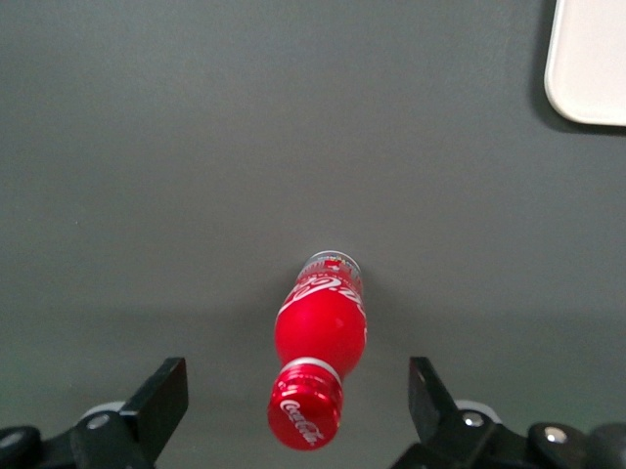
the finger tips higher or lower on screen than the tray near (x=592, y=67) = lower
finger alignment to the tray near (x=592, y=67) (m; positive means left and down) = -0.21, -0.16
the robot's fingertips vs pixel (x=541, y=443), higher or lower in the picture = higher
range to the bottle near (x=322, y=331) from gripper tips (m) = 0.04
